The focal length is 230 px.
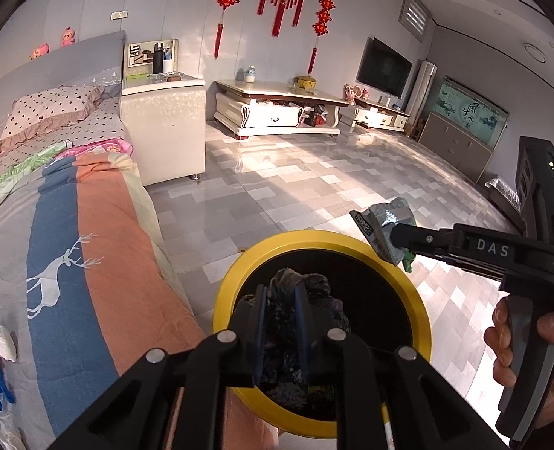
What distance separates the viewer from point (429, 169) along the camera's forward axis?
2.660 m

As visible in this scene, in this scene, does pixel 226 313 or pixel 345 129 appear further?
pixel 345 129

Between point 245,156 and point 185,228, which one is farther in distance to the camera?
point 245,156

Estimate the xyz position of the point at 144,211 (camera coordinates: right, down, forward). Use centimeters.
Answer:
(-23.7, -2.6, 36.7)

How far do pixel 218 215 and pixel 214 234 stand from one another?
0.129 meters

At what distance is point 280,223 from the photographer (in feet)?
3.911

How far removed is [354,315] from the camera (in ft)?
1.109

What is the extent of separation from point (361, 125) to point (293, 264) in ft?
12.247

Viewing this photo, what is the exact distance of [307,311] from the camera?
94mm

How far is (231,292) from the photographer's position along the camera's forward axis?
24.4 centimetres

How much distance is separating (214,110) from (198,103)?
4.397 feet

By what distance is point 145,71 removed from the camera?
129.5 centimetres

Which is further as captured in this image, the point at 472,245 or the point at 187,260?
the point at 187,260

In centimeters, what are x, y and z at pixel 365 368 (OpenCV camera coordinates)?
(2.8, 4.5, 6.0)

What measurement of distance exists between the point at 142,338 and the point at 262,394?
0.143 metres

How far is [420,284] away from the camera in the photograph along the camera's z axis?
1.052m

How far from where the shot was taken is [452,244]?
11.2 centimetres
